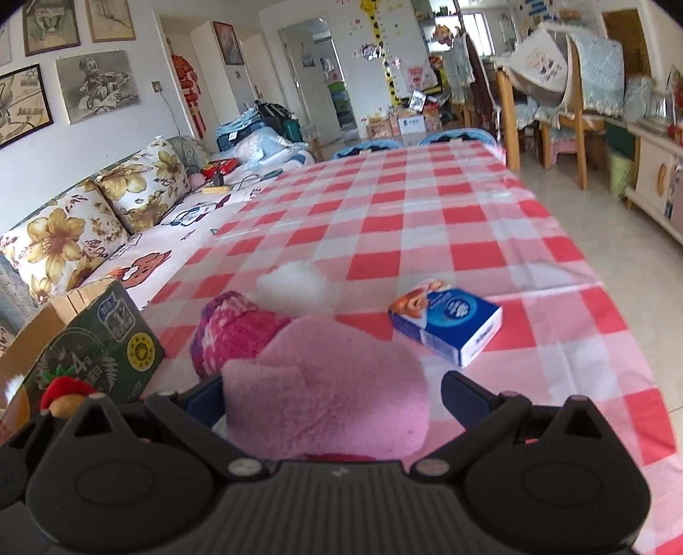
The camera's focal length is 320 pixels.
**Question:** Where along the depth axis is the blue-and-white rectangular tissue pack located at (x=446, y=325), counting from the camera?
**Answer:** 19.2 cm

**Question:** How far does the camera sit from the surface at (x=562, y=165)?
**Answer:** 151.6 cm

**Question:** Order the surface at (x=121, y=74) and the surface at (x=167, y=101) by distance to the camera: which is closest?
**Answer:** the surface at (x=121, y=74)

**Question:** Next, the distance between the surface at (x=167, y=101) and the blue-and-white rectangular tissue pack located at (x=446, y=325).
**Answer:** 212.9 cm

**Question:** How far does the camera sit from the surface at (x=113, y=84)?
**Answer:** 105.4 cm

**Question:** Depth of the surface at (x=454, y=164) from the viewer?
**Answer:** 54.1 cm

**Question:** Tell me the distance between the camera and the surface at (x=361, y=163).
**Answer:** 68.8 cm

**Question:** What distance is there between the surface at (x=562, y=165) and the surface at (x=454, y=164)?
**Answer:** 163.6 cm

